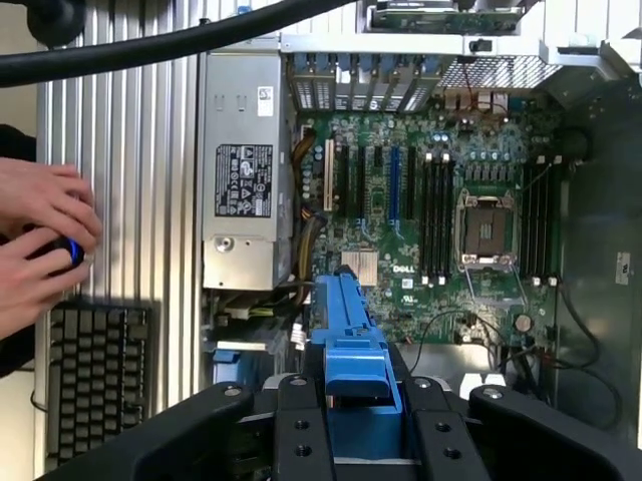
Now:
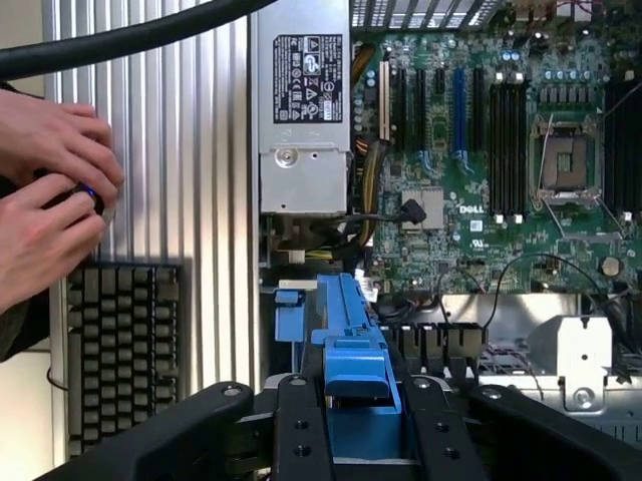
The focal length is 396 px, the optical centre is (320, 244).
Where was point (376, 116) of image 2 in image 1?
[322, 186]
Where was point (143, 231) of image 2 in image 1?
[120, 276]
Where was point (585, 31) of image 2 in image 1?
[505, 119]
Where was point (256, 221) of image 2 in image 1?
[199, 293]
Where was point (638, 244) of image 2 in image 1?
[548, 303]
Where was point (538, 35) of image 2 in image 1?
[464, 121]
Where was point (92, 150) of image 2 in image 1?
[74, 207]
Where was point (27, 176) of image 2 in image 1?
[17, 231]
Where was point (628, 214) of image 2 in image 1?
[537, 280]
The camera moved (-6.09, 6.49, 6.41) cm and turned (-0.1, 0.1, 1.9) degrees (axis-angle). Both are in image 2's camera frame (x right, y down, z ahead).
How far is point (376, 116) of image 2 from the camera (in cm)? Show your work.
In image 1: (322, 186)
Lens distortion: small
Corrected for the turn = (322, 186) rotated by (0.1, -0.1, -1.9) degrees = (319, 185)
Parallax in y = 185 - 116 = 69 px
Pixels from centre = 185 - 244 = -59 px
Depth = (focal length * move down - pixels from centre * move ahead) / parallax = (396 * 6.49 - (-59) * 6.41) / 69 = (2570.04 - (-378.19)) / 69 = 2948.23 / 69 = 42.7 cm
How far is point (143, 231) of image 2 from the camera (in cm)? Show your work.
In image 1: (120, 276)
Lens distortion: small
Corrected for the turn = (120, 276) rotated by (0.1, -0.1, -1.9) degrees = (120, 282)
Parallax in y = 282 - 231 = 51 px
Pixels from centre = 282 - 244 = 38 px
Depth = (focal length * move down - pixels from centre * move ahead) / parallax = (396 * 6.49 - 38 * 6.41) / 51 = (2570.04 - 243.58) / 51 = 2326.46 / 51 = 45.6 cm
